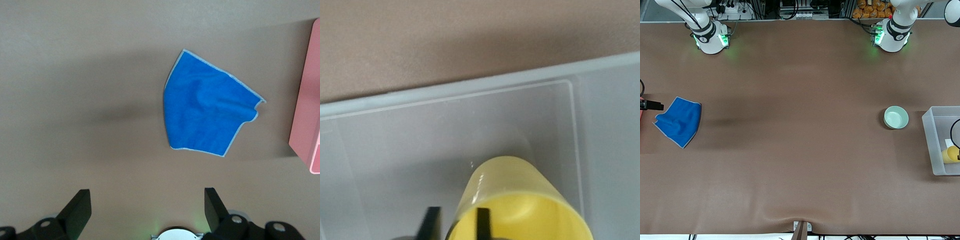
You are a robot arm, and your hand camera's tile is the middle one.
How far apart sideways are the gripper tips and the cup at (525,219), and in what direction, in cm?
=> That's 4.6 cm right.
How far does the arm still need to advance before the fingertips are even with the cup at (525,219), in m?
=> Looks like 0.060 m.
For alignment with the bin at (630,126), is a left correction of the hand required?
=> nope
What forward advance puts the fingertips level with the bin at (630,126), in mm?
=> Around 67 mm to go.
